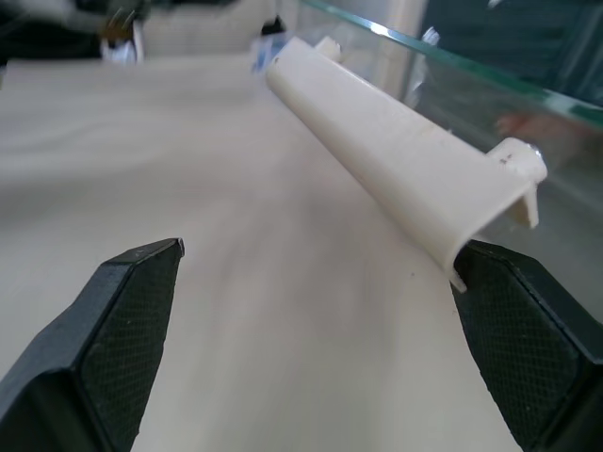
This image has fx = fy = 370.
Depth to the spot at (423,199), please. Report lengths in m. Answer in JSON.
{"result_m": 0.088}
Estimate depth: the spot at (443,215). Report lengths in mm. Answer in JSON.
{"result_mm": 84}
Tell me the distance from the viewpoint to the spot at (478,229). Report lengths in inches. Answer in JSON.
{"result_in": 3.1}
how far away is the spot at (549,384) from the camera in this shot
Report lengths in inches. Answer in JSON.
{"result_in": 2.4}
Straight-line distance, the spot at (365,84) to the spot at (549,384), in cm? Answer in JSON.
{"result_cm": 9.5}
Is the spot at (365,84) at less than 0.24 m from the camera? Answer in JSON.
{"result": true}
